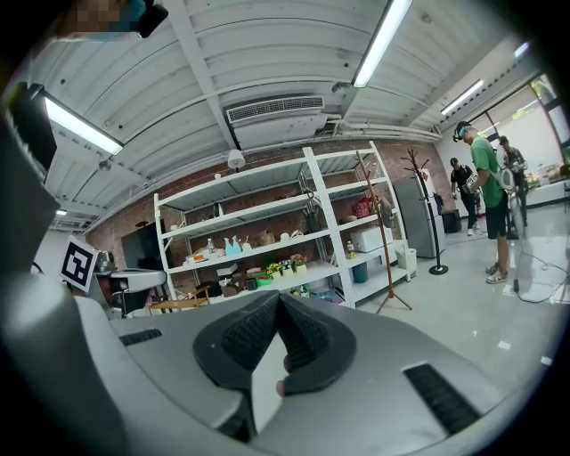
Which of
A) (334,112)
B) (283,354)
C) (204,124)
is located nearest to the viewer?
(283,354)

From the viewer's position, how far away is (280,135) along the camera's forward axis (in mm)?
1808

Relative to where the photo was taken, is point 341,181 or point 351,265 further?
point 341,181

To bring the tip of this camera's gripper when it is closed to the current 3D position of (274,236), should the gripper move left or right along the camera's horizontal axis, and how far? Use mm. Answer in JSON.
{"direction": "left", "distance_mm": 101}

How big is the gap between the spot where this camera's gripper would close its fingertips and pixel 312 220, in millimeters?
1353

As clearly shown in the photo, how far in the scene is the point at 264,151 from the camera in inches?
80.93

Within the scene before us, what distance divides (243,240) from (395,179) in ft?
10.288

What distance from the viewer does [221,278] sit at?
1662 millimetres

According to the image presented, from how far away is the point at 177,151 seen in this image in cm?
176.2

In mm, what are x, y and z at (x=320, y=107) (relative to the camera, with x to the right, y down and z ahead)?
(503, -1603, 1389)

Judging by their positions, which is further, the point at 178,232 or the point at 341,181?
the point at 341,181

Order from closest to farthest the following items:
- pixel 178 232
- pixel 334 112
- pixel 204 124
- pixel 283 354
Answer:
1. pixel 283 354
2. pixel 178 232
3. pixel 204 124
4. pixel 334 112

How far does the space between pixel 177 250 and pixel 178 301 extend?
1007 millimetres

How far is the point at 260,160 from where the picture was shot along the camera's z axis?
80.77 inches

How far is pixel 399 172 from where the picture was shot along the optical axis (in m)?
2.207

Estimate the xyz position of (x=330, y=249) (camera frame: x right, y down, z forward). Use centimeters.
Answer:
(75.9, 32.7, 201.5)

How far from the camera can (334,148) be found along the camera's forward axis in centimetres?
212.7

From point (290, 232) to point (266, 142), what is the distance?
1.452 metres

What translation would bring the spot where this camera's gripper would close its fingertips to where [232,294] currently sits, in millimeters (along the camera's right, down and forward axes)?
(-507, 635, 1186)

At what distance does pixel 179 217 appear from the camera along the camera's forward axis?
1957 mm

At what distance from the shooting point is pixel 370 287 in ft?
4.701

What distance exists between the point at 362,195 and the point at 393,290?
1542 mm

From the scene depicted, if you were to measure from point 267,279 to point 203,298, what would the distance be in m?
0.742

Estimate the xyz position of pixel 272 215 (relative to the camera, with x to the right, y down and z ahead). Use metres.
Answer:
(-0.145, -0.188, 1.962)

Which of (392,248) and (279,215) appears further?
(279,215)

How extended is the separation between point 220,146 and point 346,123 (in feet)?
7.112

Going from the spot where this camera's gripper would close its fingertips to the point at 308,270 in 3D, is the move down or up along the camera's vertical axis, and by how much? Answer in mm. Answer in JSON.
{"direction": "down", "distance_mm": 451}
